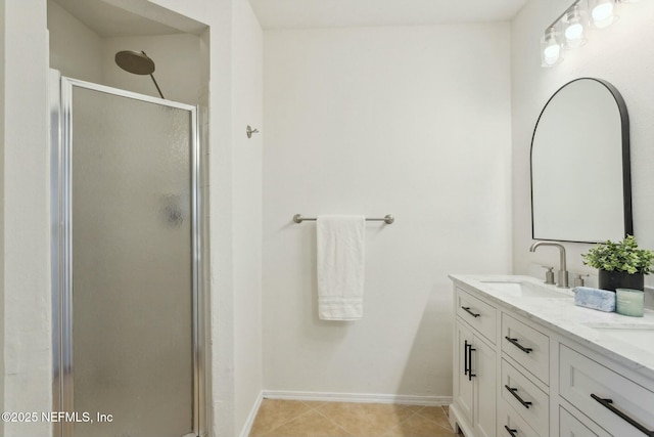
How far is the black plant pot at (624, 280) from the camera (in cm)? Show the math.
Endpoints: (598, 280), (644, 283)
Real size ≈ 15.1 cm
Size in pixels = √((644 − 598)² + (283 − 280)²) = 46 px
Focal length ≈ 290 px
Distance from the camera = focal length × real size ÷ size in pixels = 290 × 15.1 ÷ 46 = 95.2 cm
